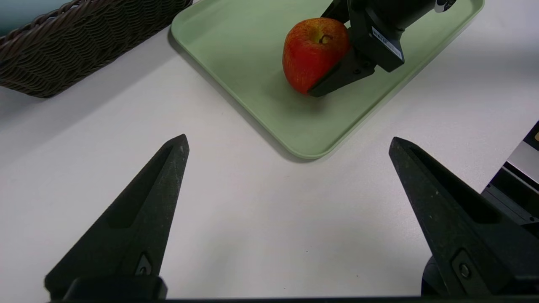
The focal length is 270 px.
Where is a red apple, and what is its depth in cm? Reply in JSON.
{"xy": [317, 43], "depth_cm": 27.0}
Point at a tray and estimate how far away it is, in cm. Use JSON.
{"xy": [230, 32], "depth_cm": 36.1}
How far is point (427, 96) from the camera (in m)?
0.34
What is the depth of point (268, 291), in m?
0.25
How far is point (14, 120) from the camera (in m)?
0.31
